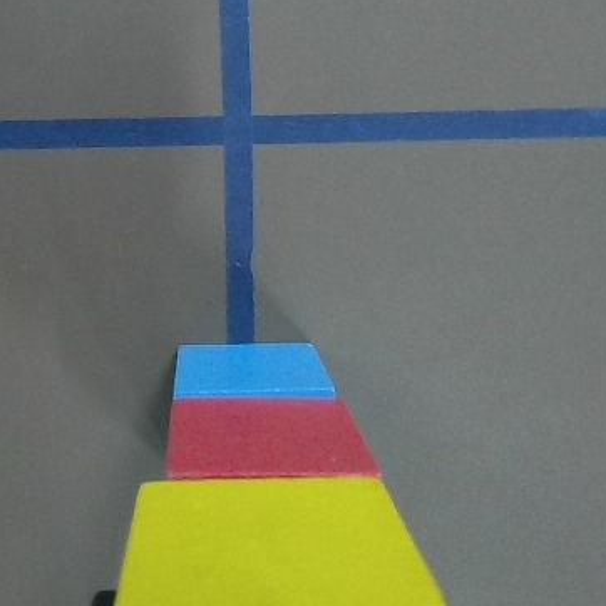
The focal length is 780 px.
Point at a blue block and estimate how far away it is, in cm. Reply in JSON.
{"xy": [210, 370], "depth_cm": 25.2}
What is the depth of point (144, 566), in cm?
14.1
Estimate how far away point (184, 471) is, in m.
0.191
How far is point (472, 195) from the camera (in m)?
0.276
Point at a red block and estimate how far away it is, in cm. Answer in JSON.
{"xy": [221, 437], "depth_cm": 20.8}
